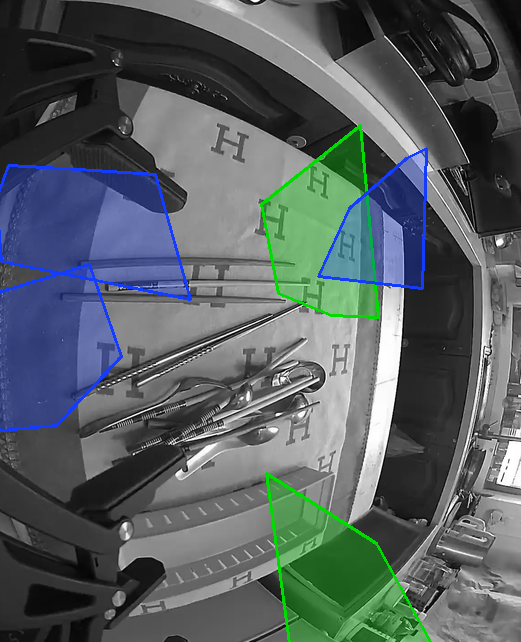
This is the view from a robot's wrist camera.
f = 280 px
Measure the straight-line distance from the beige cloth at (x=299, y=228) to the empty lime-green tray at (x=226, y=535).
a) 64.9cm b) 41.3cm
b) 41.3cm
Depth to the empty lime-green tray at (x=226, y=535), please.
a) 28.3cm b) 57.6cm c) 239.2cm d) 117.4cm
a) 28.3cm
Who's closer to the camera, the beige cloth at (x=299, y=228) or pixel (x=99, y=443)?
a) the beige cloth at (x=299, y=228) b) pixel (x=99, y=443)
b) pixel (x=99, y=443)
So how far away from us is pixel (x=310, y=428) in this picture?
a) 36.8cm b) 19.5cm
a) 36.8cm
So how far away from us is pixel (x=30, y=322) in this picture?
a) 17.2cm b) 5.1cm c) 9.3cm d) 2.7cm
a) 17.2cm
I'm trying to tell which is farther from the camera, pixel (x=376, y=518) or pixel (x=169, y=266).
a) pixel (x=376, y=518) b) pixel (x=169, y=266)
a) pixel (x=376, y=518)
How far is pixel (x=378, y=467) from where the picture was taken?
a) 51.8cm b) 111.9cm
a) 51.8cm
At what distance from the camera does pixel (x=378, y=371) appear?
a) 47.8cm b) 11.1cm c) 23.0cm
a) 47.8cm
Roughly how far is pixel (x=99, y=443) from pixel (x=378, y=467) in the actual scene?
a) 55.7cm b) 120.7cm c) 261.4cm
a) 55.7cm
